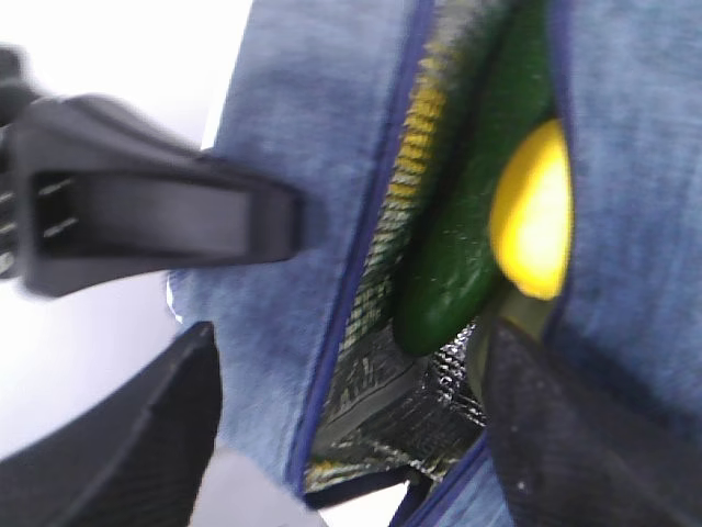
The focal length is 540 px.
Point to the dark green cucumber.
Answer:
(471,210)

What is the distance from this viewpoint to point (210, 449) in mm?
112

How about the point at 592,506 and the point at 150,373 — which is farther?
the point at 150,373

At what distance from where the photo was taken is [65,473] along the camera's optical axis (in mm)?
66

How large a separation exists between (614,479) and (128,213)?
0.132 m

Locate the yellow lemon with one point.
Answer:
(535, 214)

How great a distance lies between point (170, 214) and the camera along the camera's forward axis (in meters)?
0.145

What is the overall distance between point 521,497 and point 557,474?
0.75 inches

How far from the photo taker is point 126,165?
14.2 centimetres

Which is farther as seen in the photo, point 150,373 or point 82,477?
point 150,373

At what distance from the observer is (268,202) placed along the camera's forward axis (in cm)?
13.5

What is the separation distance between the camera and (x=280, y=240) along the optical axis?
138mm

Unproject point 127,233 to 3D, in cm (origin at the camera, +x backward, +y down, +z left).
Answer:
(-15.3, -0.3, 6.4)

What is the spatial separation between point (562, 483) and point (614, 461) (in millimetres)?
14

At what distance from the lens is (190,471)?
9.9 centimetres

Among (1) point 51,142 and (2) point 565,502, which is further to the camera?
(1) point 51,142

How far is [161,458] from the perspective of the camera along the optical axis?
0.086 m

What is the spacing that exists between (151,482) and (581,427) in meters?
0.063

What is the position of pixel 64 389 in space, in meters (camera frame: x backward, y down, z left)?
(-0.716, 0.192, 0.381)
